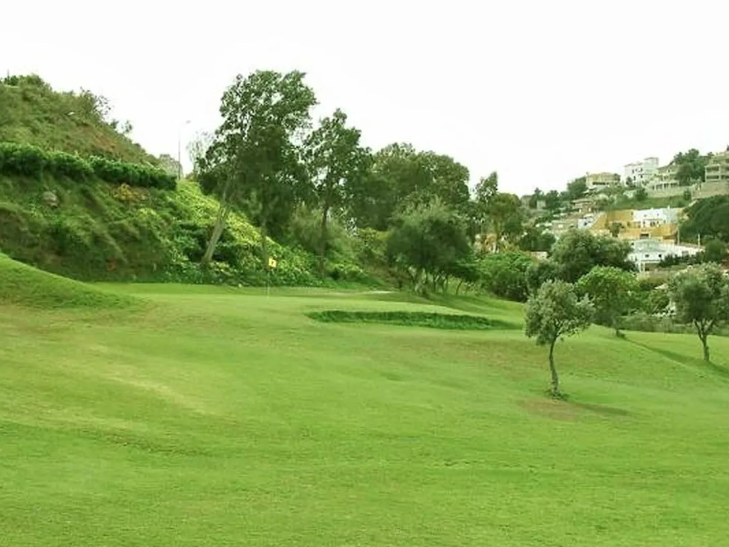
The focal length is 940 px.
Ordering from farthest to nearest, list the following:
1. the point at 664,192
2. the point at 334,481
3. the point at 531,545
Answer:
the point at 664,192 → the point at 334,481 → the point at 531,545

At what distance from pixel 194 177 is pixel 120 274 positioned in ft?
77.0

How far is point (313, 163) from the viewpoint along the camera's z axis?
5693 centimetres

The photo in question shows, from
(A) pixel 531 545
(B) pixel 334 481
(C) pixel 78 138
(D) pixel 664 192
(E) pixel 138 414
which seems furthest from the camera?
(D) pixel 664 192

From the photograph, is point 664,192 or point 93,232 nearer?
point 93,232

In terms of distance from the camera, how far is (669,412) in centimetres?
2484

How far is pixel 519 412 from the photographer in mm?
21836

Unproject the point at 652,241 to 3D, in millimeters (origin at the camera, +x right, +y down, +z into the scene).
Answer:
(20028, -2259, 65422)

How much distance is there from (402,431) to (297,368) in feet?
20.2

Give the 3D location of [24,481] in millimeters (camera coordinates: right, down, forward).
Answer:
(-3937, 2403, 10764)

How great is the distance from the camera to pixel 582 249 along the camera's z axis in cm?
6121

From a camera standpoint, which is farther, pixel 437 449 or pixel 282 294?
pixel 282 294

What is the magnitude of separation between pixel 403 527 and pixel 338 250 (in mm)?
56862

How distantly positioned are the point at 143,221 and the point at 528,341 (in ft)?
75.5

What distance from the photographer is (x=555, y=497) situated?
13330 mm

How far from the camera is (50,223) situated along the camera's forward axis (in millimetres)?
41862

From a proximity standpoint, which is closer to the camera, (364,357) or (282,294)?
(364,357)

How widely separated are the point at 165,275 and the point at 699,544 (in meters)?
36.7

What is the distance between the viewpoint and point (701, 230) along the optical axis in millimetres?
57429

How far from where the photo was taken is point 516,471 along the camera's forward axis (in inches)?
587

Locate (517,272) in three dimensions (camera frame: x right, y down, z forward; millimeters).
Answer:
(11544, -58, 70862)

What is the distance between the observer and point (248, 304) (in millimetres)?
34129

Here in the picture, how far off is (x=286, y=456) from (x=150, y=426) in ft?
7.71
